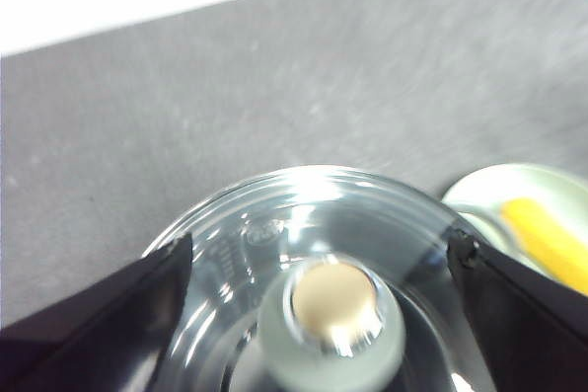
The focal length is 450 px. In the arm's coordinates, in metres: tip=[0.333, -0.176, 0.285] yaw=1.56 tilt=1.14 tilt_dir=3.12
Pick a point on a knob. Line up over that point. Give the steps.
Knob: at (332, 318)
Where the gripper would land: (314, 369)
Error right in the picture ≈ 0.007 m
Error up in the picture ≈ 0.013 m
Picture right, in the arm's axes = (cos(yaw), sin(yaw)) = (cos(1.56), sin(1.56)) = (0.011, 1.000)
Picture up, in the arm's axes = (-sin(yaw), cos(yaw)) = (-1.000, 0.011)
Move = error right × picture right + error up × picture up = 0.007 × (0.011, 1.000) + 0.013 × (-1.000, 0.011) = (-0.013, 0.007) m
Target = tip + move = (0.333, -0.176) + (-0.013, 0.007) = (0.320, -0.169) m
Length of the move = √((-0.013)² + 0.007²) = 0.015 m
Lined up already (within 0.02 m)? 0.015 < 0.02, so yes
